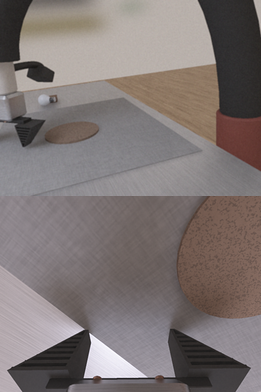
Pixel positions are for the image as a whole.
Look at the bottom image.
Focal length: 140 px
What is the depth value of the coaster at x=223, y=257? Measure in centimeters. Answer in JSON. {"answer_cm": 9.2}
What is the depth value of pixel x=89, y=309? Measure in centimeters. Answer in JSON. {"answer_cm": 12.1}
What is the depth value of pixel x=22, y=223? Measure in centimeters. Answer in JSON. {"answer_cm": 8.9}
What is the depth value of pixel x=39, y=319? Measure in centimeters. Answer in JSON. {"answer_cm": 12.9}
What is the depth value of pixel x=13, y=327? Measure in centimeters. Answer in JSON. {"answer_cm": 13.5}
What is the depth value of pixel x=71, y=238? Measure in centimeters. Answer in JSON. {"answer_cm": 9.2}
